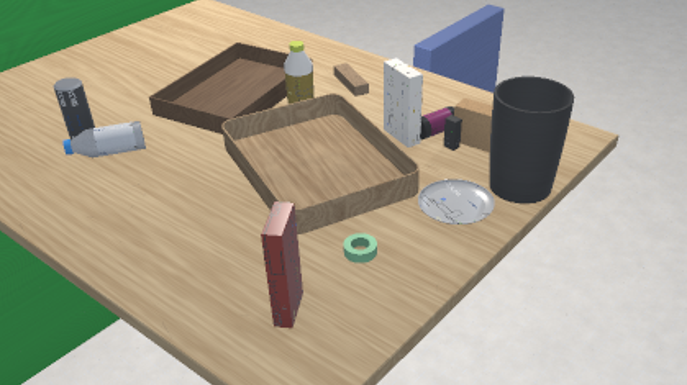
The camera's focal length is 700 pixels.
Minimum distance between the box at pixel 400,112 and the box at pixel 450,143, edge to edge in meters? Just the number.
0.048
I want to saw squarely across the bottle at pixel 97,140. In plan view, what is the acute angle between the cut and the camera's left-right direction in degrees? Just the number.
74
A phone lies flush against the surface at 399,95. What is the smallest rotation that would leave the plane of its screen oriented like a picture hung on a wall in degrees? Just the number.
0
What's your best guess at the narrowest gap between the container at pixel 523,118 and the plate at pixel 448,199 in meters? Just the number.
0.013
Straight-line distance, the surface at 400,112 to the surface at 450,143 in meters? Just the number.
0.117
